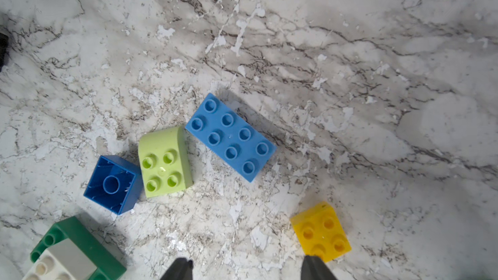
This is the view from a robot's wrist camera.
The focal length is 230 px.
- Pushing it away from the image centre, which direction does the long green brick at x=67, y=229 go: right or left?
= left
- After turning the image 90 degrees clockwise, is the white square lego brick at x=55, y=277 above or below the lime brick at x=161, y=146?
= above
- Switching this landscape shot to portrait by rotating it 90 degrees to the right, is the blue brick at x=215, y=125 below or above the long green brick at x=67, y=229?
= below
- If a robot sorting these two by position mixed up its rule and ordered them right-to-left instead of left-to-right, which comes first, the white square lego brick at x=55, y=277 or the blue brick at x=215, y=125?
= the blue brick
